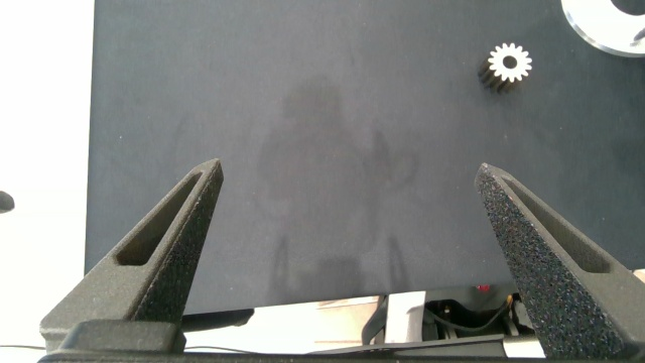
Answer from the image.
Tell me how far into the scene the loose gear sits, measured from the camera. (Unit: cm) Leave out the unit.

33.5

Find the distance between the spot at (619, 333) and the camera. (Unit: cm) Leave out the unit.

6.5

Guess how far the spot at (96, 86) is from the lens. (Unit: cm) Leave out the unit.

36.4

